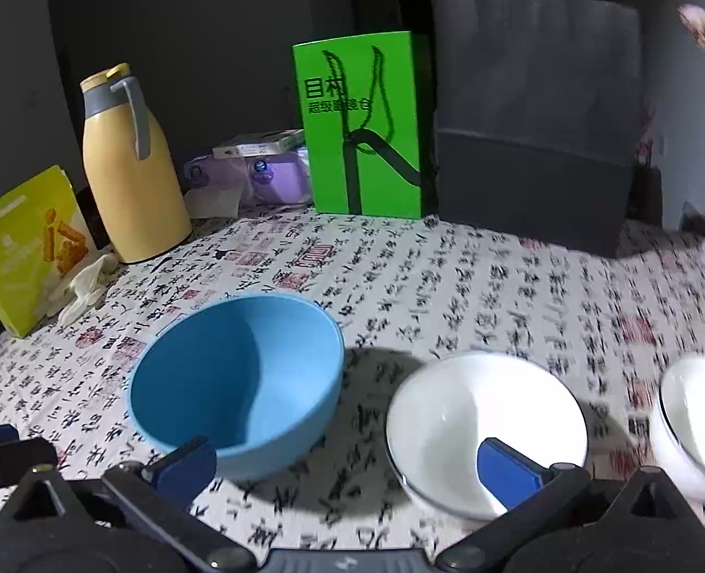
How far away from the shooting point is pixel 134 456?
270 mm

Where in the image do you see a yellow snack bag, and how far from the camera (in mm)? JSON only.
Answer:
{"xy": [24, 248], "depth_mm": 453}

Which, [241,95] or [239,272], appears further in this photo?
[241,95]

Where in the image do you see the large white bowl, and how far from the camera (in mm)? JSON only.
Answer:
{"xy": [482, 420], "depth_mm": 255}

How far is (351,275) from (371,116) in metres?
0.24

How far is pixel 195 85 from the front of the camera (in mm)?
2675

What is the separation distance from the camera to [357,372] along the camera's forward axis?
32.9 centimetres

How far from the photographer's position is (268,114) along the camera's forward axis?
2757mm

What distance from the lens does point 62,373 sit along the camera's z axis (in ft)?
1.22

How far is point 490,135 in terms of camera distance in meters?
0.47

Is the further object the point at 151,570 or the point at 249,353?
the point at 249,353

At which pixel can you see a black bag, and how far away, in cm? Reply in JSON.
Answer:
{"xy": [536, 146], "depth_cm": 43.9}

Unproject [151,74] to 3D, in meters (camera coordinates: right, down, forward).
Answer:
(-1.597, -1.801, 2.644)

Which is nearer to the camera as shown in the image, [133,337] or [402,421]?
[402,421]

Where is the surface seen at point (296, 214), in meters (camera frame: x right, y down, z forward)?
(-0.091, -0.119, 0.650)

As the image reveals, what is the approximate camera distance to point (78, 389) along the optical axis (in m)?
0.34

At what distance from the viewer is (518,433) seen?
234 millimetres

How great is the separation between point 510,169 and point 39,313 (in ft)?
2.29

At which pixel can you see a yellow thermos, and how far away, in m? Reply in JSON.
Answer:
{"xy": [132, 173], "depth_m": 0.518}

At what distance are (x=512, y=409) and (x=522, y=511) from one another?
7.57 inches

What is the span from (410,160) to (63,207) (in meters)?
0.55

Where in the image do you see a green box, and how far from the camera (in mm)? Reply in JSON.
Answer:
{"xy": [363, 124], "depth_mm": 528}
